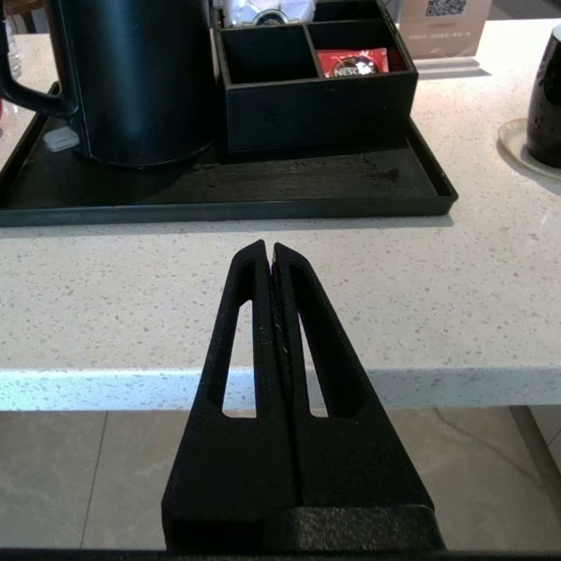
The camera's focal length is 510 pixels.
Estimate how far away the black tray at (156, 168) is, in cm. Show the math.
Real span ≈ 36.0 cm
Edge pixels: (0, 172), (435, 161)
Span in pixels = √((435 - 0)² + (172 - 161)²) = 435 px
Depth = focal length · real span / span in pixels = 510 · 36.0 / 435 = 42.2 cm
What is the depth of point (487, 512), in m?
1.040
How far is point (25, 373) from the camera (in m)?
0.294
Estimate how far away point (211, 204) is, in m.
0.373
